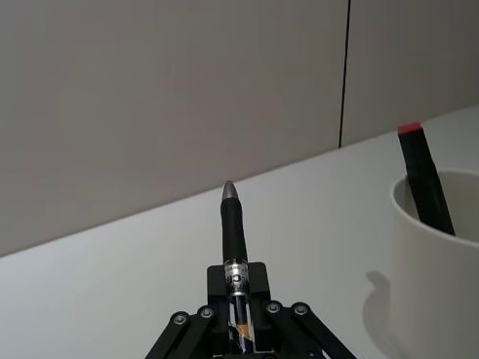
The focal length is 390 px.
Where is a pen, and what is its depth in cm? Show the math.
Location: (422, 178)
Opposite edges: (410, 185), (438, 177)
Apparent size = sqrt((438 - 410)**2 + (185 - 177)**2) = 29 px
Physical size ~ 1.7 cm
Depth = focal length * physical size / apparent size = 390 * 1.7 / 29 = 22.9 cm
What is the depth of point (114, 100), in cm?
38.5
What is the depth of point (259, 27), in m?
0.442
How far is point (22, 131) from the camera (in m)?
0.351
